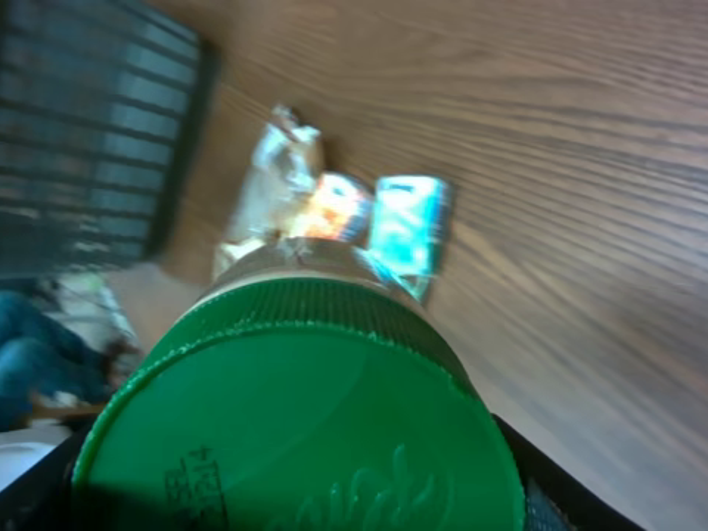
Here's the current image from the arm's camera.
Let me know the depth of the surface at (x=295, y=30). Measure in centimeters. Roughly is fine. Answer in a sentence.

The depth of the surface at (x=295, y=30) is 52cm.

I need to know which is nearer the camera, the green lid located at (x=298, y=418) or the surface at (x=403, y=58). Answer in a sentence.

Out of the green lid located at (x=298, y=418) and the surface at (x=403, y=58), closest to the camera is the green lid located at (x=298, y=418).

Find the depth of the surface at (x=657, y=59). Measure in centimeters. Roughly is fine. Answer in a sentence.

The picture puts the surface at (x=657, y=59) at a depth of 29cm.

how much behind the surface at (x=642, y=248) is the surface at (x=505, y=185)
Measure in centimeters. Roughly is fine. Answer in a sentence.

Relative to the camera, the surface at (x=505, y=185) is deeper than the surface at (x=642, y=248) by 6cm.

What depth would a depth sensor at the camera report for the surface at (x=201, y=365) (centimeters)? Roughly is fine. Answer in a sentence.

The picture puts the surface at (x=201, y=365) at a depth of 6cm.

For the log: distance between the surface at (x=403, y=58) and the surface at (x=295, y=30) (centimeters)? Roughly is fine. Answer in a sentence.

Measured in 3D, the distance from the surface at (x=403, y=58) to the surface at (x=295, y=30) is 17cm.

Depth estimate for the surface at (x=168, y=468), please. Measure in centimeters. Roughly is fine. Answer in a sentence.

From where the picture was taken, the surface at (x=168, y=468) is about 6cm away.

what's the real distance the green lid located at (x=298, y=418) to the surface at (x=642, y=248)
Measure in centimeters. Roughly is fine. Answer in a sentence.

The estimated distance from the surface at (x=642, y=248) to the green lid located at (x=298, y=418) is 29cm.

